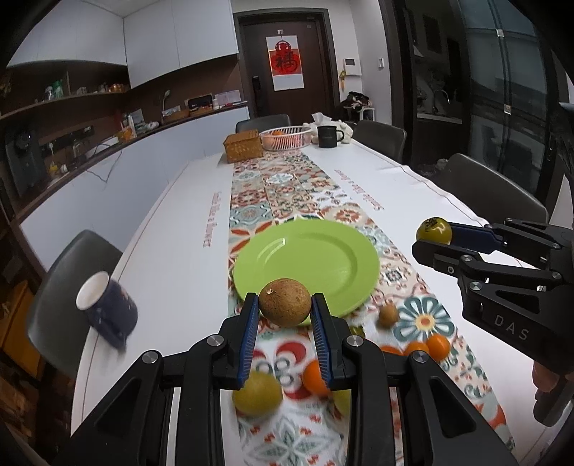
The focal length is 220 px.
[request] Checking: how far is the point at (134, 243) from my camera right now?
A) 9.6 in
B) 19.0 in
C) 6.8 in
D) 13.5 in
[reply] B
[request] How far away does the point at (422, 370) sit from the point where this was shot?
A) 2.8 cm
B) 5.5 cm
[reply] B
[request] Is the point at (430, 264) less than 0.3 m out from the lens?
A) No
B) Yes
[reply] B
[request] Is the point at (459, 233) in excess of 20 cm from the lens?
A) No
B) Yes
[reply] A
